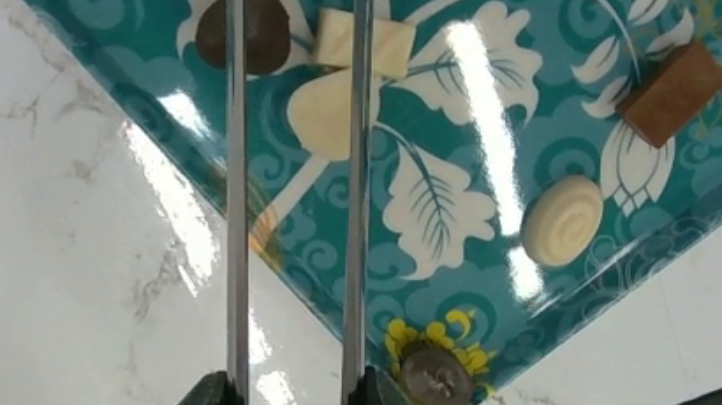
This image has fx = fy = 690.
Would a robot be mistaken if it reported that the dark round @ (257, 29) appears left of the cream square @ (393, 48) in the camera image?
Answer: no
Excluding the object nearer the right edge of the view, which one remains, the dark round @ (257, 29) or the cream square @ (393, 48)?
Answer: the dark round
